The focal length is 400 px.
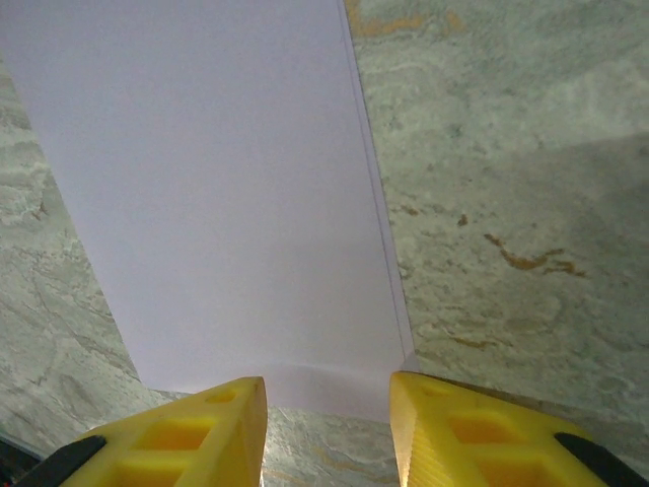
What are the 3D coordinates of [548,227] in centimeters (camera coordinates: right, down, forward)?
(3.6, -0.3, 6.3)

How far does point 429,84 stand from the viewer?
0.205 feet

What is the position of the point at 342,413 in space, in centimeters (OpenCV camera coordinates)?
(0.4, 4.6, 10.7)

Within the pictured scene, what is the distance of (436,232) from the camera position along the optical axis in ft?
0.24

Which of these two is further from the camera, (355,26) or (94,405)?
(94,405)

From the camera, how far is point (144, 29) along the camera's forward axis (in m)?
0.08

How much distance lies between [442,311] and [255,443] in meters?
0.05

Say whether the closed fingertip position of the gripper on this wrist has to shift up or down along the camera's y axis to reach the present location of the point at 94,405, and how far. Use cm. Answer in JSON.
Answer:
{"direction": "down", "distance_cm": 4.5}

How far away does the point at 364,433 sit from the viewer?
10.6 centimetres

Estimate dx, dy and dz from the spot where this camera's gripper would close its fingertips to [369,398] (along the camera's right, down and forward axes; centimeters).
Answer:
(1.0, 0.3, 0.6)

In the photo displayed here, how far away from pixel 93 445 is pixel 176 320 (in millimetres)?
65

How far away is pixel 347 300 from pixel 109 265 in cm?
8.8

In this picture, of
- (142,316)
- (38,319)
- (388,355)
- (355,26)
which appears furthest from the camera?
(38,319)

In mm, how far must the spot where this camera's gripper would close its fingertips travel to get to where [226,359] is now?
43

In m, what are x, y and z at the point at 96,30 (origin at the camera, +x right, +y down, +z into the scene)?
(-0.053, -0.049, 0.091)

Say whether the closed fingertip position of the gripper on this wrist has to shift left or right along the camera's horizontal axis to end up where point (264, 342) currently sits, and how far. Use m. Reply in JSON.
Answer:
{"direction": "left", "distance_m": 0.018}

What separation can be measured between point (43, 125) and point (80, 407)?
15.8 centimetres

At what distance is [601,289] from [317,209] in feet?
0.17

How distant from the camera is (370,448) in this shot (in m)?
0.11

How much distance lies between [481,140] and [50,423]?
0.985 feet

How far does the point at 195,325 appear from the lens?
12.3 cm

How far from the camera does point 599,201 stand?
58mm

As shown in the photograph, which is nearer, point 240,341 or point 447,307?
point 447,307

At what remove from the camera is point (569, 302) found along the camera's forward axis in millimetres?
67

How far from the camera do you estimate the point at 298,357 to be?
0.347ft

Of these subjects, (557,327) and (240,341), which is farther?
(240,341)

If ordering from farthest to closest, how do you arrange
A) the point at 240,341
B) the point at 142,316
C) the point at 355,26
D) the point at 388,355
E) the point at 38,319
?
the point at 38,319, the point at 142,316, the point at 240,341, the point at 388,355, the point at 355,26
